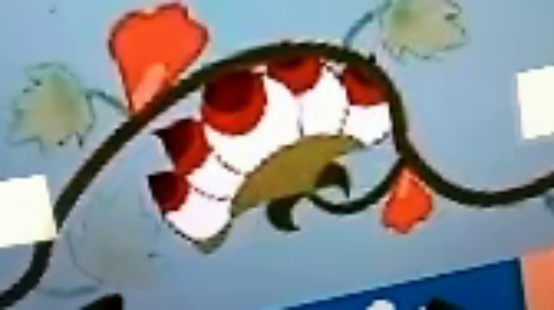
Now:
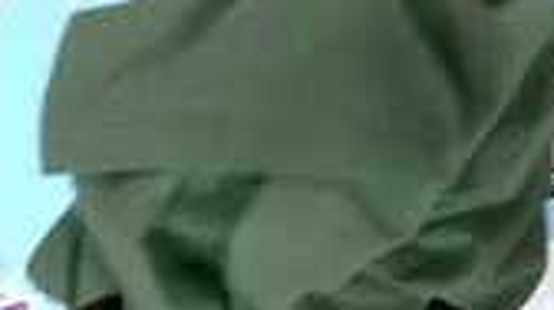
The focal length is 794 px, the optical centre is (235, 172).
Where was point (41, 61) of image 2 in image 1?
out of view
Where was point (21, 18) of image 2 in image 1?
out of view
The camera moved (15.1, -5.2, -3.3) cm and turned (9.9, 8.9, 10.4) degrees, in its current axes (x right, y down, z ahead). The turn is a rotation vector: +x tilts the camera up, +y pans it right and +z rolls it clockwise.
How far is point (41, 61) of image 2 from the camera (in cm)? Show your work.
Same point in image 1: out of view, so can't triangulate
Estimated depth ~ 36.2 cm
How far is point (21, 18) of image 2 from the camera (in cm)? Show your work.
Same point in image 1: out of view, so can't triangulate
Estimated depth ~ 35.9 cm
